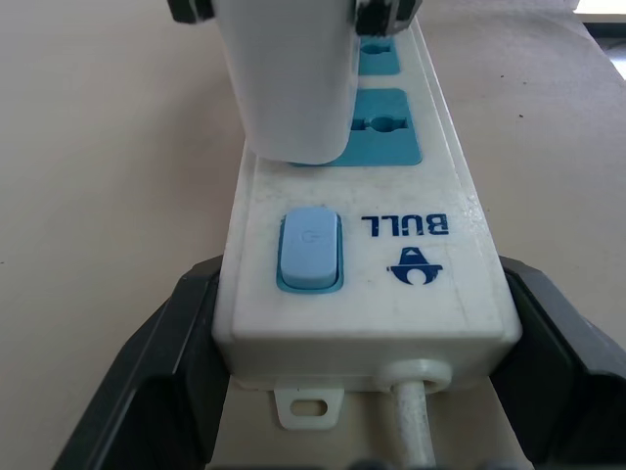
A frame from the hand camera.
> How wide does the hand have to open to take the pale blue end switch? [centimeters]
1.1
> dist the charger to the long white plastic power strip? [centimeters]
4.3
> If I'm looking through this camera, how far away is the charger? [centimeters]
7.0
